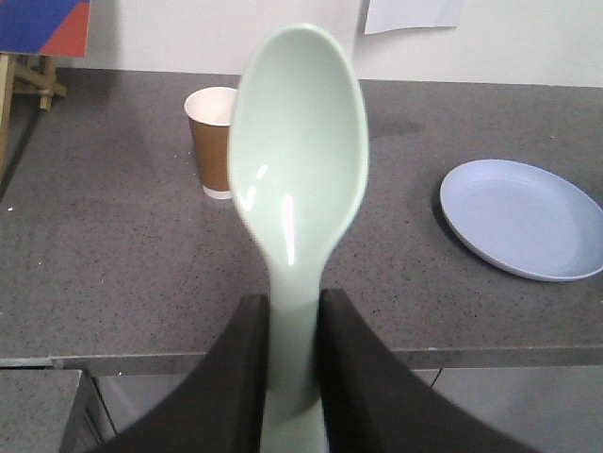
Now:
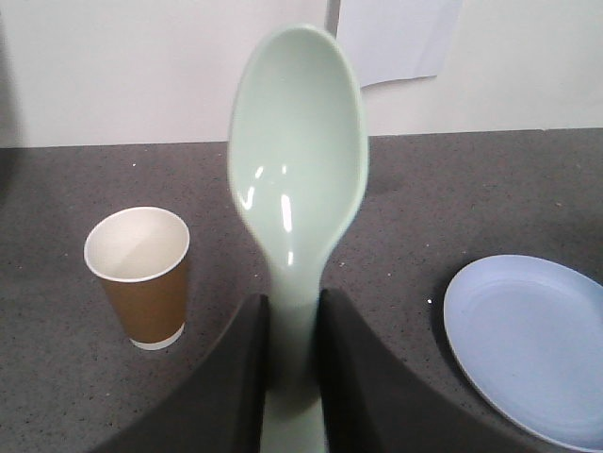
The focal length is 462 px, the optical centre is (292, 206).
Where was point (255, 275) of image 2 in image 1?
hidden
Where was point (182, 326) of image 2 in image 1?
hidden
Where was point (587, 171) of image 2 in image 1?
[583, 117]
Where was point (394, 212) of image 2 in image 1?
[411, 133]
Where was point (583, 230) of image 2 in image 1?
[570, 156]
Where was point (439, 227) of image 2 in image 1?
[447, 145]
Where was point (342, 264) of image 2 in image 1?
hidden
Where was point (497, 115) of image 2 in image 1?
[508, 69]
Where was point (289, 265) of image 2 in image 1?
moved
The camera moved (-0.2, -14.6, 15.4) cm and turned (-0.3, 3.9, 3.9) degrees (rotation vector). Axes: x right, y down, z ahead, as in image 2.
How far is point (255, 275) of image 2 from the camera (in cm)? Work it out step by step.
In image 1: hidden, so can't triangulate
Estimated depth ≈ 53.4 cm
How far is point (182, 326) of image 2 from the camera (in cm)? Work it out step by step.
In image 1: hidden, so can't triangulate
Estimated depth ≈ 46.4 cm
